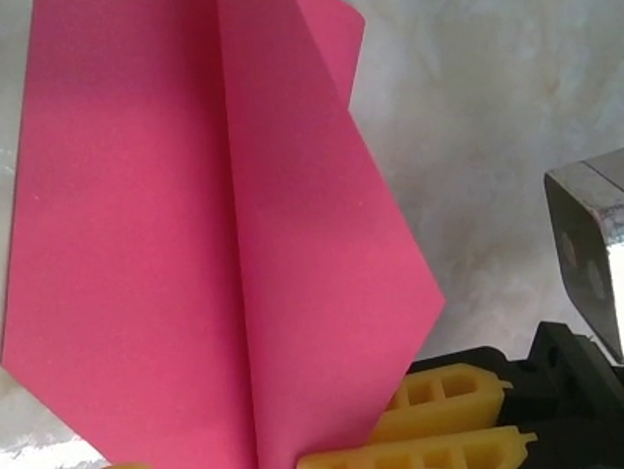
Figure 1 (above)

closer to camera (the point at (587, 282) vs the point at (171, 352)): the point at (587, 282)
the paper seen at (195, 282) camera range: 6.6 inches
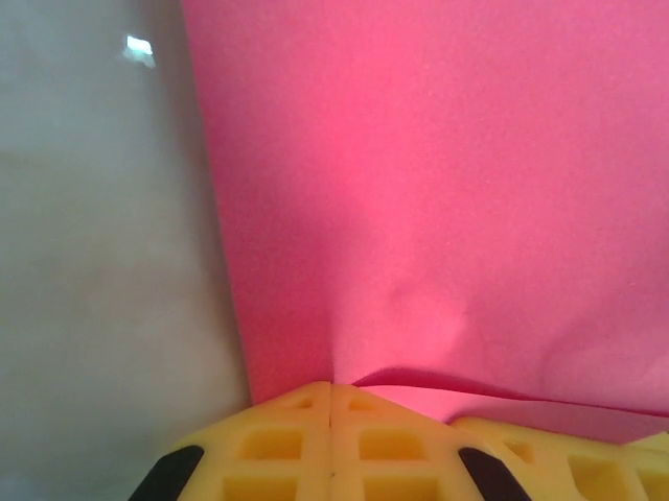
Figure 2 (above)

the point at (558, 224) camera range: 3.5 inches
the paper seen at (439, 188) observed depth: 3.3 inches
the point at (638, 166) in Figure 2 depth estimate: 3.4 inches
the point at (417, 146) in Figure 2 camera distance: 3.1 inches
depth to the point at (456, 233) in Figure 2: 3.5 inches
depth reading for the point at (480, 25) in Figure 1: 9.2 inches
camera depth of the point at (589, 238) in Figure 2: 3.6 inches
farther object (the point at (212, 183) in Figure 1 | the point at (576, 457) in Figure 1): the point at (212, 183) in Figure 1
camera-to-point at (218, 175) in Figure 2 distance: 2.9 inches
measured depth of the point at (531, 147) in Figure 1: 10.7 inches
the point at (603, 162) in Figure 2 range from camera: 3.4 inches
